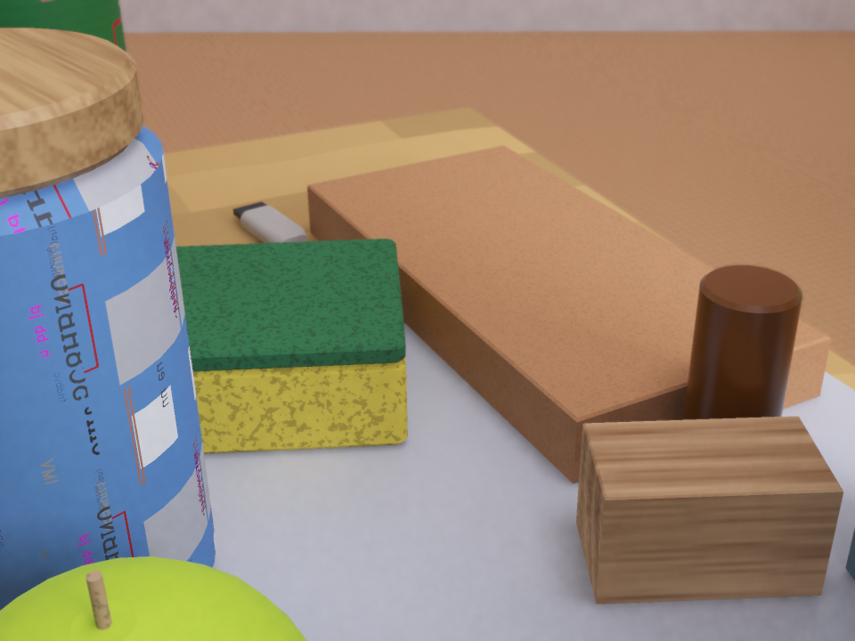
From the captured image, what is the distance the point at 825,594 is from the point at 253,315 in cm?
17.5

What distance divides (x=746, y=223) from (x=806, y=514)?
6.364 feet

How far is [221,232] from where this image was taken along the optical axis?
0.47m

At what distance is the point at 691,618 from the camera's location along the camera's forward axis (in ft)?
0.88

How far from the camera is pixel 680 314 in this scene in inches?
13.94

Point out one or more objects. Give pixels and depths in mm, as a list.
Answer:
- cylinder [742, 344]: 283 mm
- box [539, 293]: 368 mm

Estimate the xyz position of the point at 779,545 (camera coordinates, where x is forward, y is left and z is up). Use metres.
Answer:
(0.266, -0.084, -0.054)

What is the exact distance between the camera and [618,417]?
0.31 metres

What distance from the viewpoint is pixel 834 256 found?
1984 millimetres

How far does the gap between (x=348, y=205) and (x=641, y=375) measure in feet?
0.52

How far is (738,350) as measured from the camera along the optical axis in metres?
0.28

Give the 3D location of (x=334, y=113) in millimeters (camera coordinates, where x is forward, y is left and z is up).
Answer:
(2705, 227, 505)

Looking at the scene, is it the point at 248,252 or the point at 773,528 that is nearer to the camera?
the point at 773,528

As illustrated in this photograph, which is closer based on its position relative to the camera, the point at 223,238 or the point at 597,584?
the point at 597,584

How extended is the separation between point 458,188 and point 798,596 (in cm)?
22.6

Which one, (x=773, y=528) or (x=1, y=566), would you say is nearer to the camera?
(x=1, y=566)

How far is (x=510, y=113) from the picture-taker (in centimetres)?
269.0

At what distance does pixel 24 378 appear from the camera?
211mm
